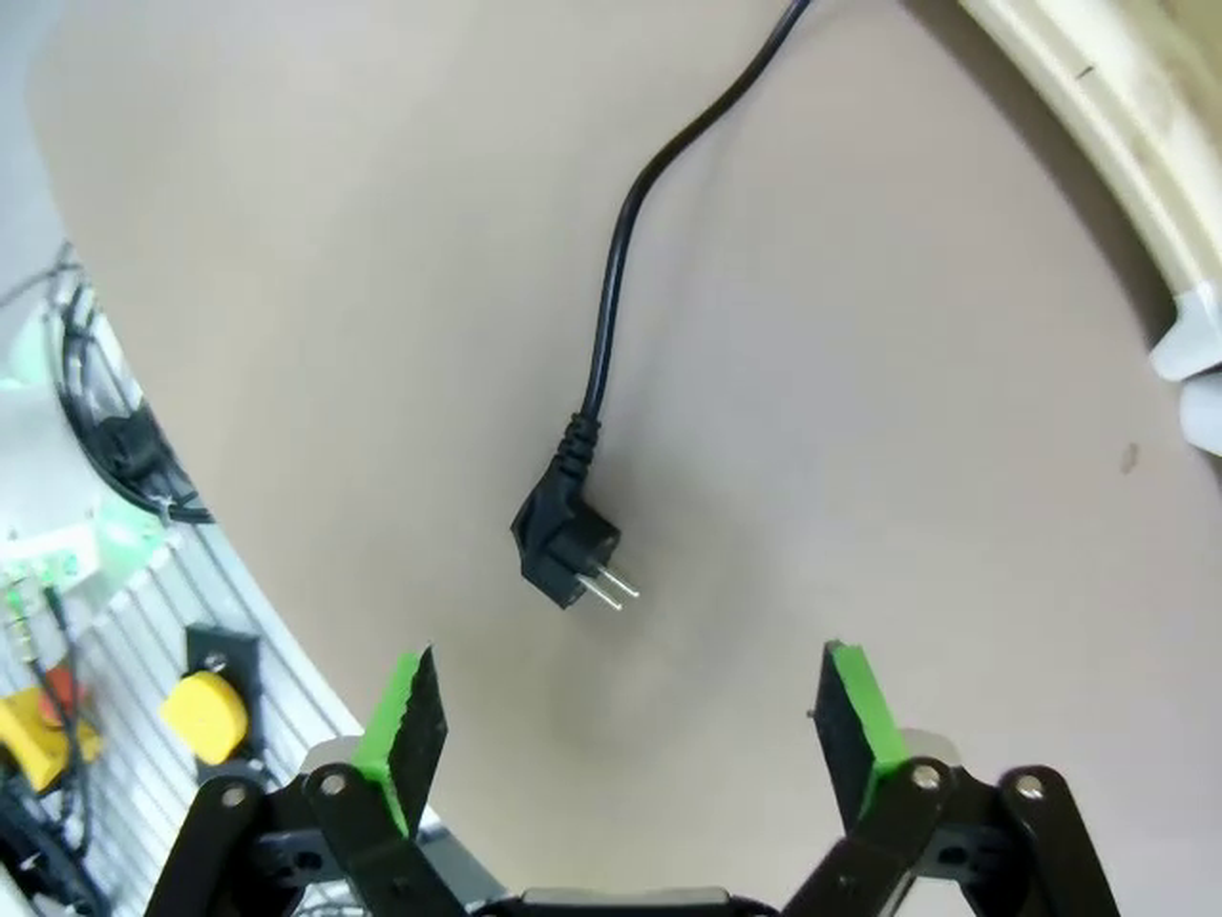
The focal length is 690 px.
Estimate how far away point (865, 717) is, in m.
0.10
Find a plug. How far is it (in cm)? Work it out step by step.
Pixel: (566, 543)
Opposite edges: (512, 532), (595, 512)
Span in the image = √((595 - 512)² + (532 - 512)²) = 85 px
True span ≈ 3.1 cm
Distance = focal length · true span / span in the image = 690 · 3.1 / 85 = 25.2 cm
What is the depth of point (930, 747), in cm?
9.7
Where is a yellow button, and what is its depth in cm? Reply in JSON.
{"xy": [205, 711], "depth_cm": 39.9}
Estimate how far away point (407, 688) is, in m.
0.12
